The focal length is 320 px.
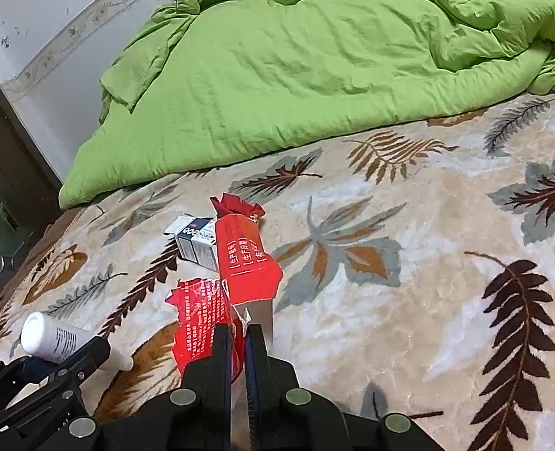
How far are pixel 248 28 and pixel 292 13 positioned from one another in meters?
0.10

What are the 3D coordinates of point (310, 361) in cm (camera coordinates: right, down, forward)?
(2.5, 9.4, 21.2)

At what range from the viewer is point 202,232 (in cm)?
35.3

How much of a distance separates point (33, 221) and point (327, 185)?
3.725ft

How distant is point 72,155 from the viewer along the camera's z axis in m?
1.13

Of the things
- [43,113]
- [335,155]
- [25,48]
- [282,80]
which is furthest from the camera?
[43,113]

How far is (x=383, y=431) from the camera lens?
63 mm

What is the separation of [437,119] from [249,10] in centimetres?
50.8

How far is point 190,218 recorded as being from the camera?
1.281 feet

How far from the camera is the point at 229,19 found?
0.63m

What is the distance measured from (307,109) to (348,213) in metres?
0.27

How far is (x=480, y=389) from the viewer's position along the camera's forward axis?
0.481 ft

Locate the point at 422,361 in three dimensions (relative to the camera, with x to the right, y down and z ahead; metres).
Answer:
(0.096, 0.084, 0.179)

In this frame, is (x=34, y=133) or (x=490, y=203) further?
(x=34, y=133)

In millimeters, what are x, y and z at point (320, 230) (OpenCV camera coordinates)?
(45, 5, 336)

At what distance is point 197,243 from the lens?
1.130 feet

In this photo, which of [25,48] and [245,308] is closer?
[245,308]

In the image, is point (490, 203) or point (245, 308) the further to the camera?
point (490, 203)

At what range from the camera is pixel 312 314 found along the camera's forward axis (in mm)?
250

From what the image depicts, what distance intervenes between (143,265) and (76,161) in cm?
54.1

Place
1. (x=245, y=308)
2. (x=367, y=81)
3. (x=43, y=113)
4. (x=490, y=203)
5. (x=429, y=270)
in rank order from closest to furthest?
1. (x=245, y=308)
2. (x=429, y=270)
3. (x=490, y=203)
4. (x=367, y=81)
5. (x=43, y=113)

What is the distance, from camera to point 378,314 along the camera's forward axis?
0.23 metres

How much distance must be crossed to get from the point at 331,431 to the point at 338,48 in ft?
2.08
